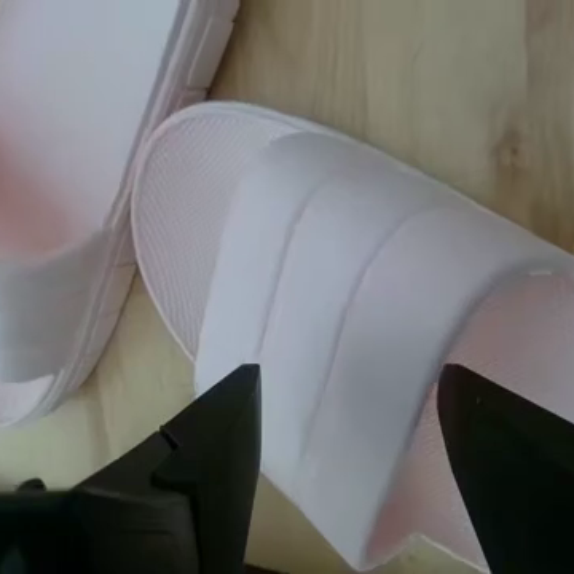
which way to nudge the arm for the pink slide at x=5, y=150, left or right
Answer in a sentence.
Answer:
Relative to the end effector, the pink slide at x=5, y=150 falls on the left.
